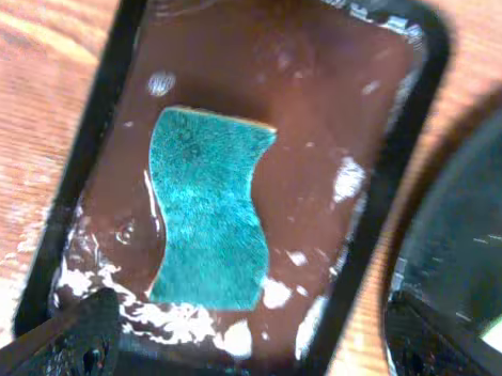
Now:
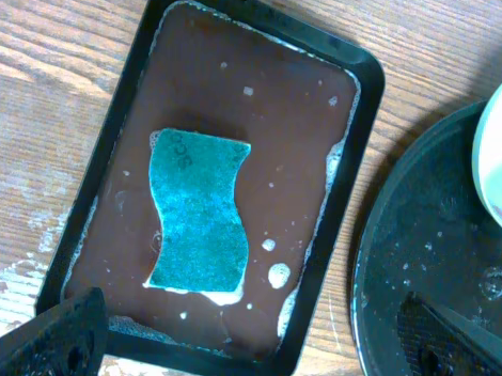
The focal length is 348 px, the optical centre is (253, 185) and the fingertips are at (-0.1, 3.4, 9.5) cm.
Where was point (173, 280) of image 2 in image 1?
[178, 293]
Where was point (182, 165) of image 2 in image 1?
[188, 155]
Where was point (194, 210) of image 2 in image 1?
[203, 212]
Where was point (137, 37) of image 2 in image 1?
out of view
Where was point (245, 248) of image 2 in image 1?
[263, 254]
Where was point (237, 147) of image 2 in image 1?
[258, 134]
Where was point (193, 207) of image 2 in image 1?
[202, 208]
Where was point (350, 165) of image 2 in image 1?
[400, 155]
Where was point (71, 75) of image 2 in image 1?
[50, 34]
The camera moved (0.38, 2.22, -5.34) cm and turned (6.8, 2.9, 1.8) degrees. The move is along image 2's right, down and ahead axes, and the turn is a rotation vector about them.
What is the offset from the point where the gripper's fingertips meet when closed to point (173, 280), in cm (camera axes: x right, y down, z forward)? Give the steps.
Match in image 1: (178, 293)
Lens distortion: small
With the camera's turn undone = (178, 293) rotated by (-6.8, -2.9, -1.8) degrees = (160, 345)
Parallax in y = 345 − 280 = 65 px
Pixels from centre = 345 − 185 = 160 px
Depth = (focal length × move down − pixels from centre × move ahead) / parallax = (348 × 2.22 − 160 × (-5.34)) / 65 = (772.56 − (-854.4)) / 65 = 1626.96 / 65 = 25.0 cm
Right of the camera = (x − centre x) × depth / focal length = (173 − 253) × 25.0 / 348 = -5.7 cm
Down from the camera = (y − centre y) × depth / focal length = (280 − 185) × 25.0 / 348 = 6.8 cm
Offset = (right, down, depth) − fingertips = (-5.7, 6.8, 25.0) − (-0.1, 3.4, 9.5) = (-5.6, 3.4, 15.5) cm
If I closed now, would that point be between the fingertips? no
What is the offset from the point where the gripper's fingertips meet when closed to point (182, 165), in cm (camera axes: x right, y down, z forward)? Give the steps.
Match in image 1: (188, 155)
Lens distortion: small
With the camera's turn undone = (188, 155) rotated by (-6.8, -2.9, -1.8) degrees = (170, 199)
Parallax in y = 199 − 165 = 34 px
Pixels from centre = 199 − 185 = 14 px
Depth = (focal length × move down − pixels from centre × move ahead) / parallax = (348 × 2.22 − 14 × (-5.34)) / 34 = (772.56 − (-74.76)) / 34 = 847.32 / 34 = 24.9 cm
Right of the camera = (x − centre x) × depth / focal length = (182 − 253) × 24.9 / 348 = -5.1 cm
Down from the camera = (y − centre y) × depth / focal length = (165 − 185) × 24.9 / 348 = -1.4 cm
Offset = (right, down, depth) − fingertips = (-5.1, -1.4, 24.9) − (-0.1, 3.4, 9.5) = (-5.0, -4.8, 15.4) cm
If I closed now, would that point be between the fingertips? no
